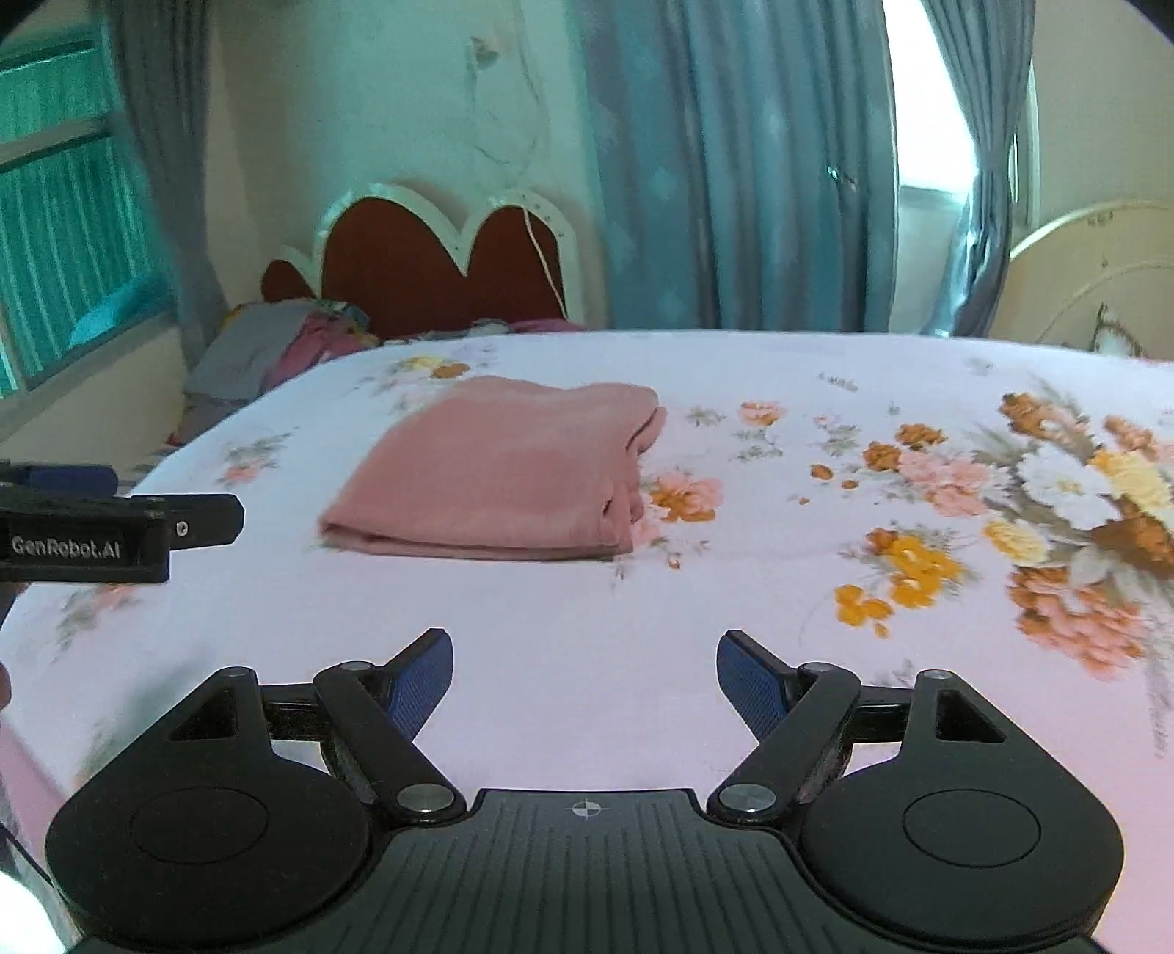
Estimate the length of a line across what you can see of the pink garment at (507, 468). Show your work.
Physical span ≈ 23.6 cm
Edges: (363, 461), (638, 475)
Apparent span = √((638 - 363)² + (475 - 461)²) = 275 px
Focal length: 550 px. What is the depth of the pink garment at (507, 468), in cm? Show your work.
Distance from the camera = focal length × physical span / apparent span = 550 × 23.6 / 275 = 47.2 cm
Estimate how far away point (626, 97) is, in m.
1.21
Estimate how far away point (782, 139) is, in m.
1.16
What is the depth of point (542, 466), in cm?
43.2
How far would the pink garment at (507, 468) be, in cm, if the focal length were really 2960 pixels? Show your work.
Distance from the camera = focal length × physical span / apparent span = 2960 × 23.6 / 275 = 254.0 cm
